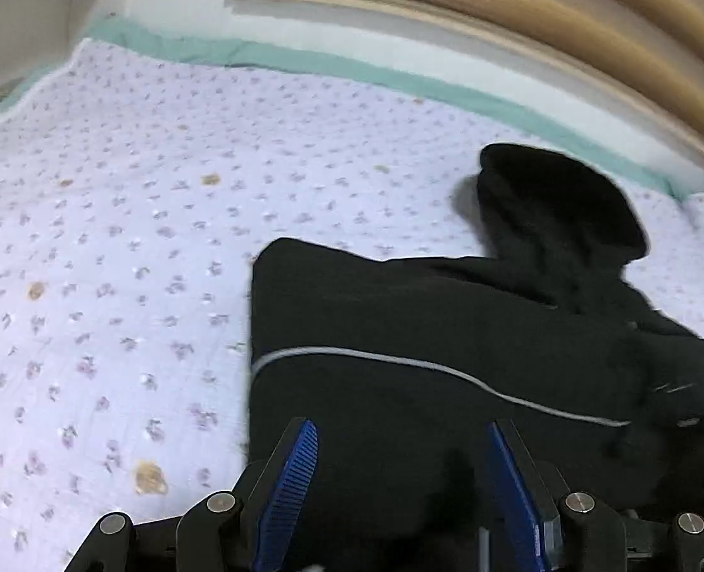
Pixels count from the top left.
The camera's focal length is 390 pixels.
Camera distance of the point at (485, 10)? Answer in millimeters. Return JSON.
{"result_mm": 654}
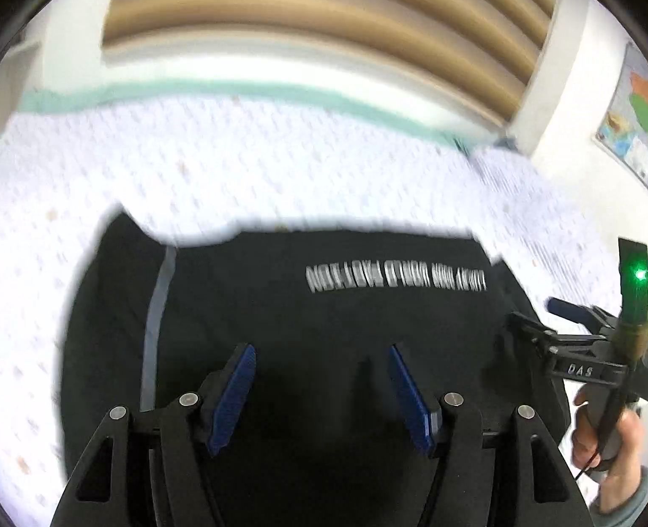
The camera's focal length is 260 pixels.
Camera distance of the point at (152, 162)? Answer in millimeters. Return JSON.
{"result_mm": 406}
